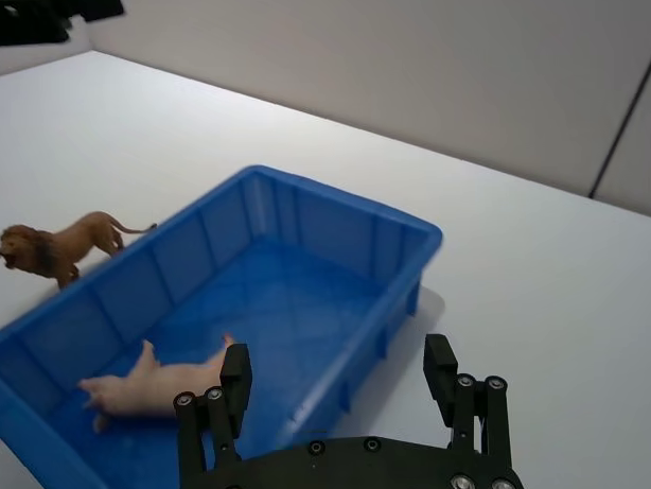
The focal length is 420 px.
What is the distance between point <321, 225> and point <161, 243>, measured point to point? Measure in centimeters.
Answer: About 12.5 centimeters apart.
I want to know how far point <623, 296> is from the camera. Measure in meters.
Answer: Depth: 0.331 meters.
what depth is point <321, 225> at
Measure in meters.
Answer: About 0.347 meters from the camera.
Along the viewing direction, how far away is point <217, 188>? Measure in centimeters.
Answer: 33.8 centimeters from the camera.
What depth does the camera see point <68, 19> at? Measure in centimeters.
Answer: The camera is 18.0 centimeters from point <68, 19>.
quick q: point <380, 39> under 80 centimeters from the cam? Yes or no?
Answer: Yes
